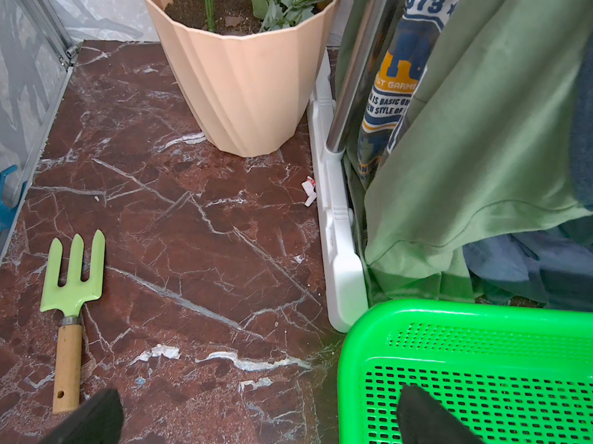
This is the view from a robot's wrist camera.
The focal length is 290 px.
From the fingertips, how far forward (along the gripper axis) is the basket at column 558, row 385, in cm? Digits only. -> 14.7
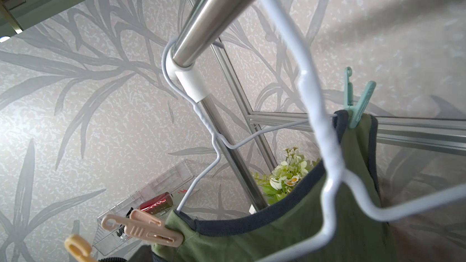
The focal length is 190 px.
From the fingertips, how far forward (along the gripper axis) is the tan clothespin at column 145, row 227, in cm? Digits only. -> 6.2
